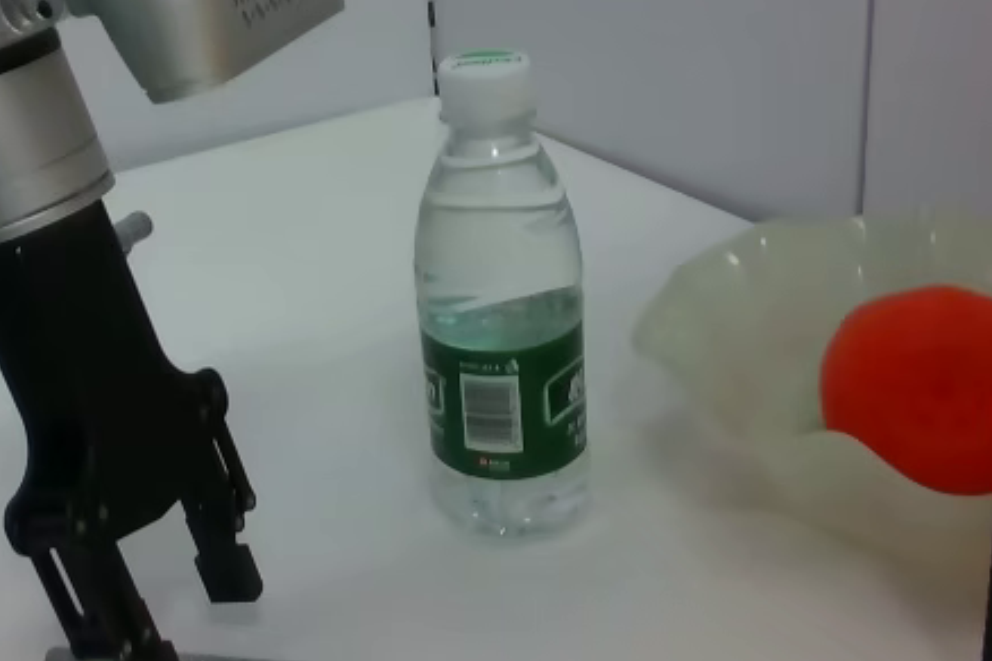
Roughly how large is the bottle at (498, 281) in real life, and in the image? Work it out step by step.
True size ≈ 17.9 cm
Edge pixels: (491, 50), (507, 534)
Size in the image = √((507 - 491)² + (534 - 50)²) = 484 px
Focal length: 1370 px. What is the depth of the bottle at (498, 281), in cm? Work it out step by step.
Distance from the camera = focal length × true size / size in the image = 1370 × 17.9 / 484 = 50.7 cm
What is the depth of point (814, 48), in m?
0.69
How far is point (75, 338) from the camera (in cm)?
37.8
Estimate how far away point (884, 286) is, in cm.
59.9
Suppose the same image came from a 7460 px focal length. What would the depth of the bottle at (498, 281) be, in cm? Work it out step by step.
Distance from the camera = focal length × true size / size in the image = 7460 × 17.9 / 484 = 275.9 cm
